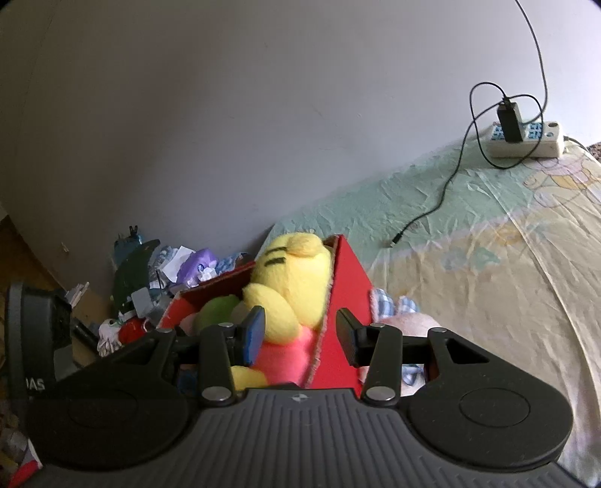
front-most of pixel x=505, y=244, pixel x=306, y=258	pixel x=306, y=258
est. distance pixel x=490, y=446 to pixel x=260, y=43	0.681m
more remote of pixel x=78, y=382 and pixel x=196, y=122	pixel x=196, y=122
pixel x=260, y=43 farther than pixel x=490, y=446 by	0.469m
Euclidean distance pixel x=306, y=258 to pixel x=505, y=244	0.268m
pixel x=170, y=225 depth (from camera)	0.914m
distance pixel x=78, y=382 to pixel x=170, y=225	0.962m
